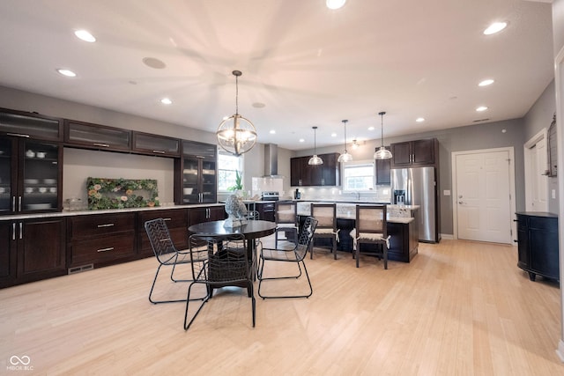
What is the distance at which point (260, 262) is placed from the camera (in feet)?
12.2

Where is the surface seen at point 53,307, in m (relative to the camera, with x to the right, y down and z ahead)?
(-2.45, 1.28, 2.49)

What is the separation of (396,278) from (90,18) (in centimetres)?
442

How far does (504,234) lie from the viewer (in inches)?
201

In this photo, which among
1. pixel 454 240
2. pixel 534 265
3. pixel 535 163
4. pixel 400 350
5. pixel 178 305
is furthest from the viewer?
pixel 454 240

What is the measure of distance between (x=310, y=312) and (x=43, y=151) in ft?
14.6

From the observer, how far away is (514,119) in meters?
4.99

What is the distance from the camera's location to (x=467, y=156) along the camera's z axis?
18.0 ft

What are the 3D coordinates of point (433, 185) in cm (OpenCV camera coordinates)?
(348, -6, 535)

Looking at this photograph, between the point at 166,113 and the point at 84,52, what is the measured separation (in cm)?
198

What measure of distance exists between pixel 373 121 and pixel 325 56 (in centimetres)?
295

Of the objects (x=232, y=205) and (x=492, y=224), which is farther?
(x=492, y=224)

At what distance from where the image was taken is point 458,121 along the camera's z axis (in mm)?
5164

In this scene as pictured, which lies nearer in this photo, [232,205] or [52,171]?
[232,205]

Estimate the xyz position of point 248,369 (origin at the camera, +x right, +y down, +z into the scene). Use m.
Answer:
(-0.23, 1.26, 1.61)

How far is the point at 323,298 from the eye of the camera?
2660 mm

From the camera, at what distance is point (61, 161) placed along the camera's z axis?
3.59 metres

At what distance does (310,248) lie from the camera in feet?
14.1

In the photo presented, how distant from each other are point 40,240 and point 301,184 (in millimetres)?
6373

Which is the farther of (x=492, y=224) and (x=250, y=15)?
(x=492, y=224)

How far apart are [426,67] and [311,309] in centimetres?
312

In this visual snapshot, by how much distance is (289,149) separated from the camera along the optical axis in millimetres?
8398

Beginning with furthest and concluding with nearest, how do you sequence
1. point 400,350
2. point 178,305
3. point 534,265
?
point 534,265
point 178,305
point 400,350
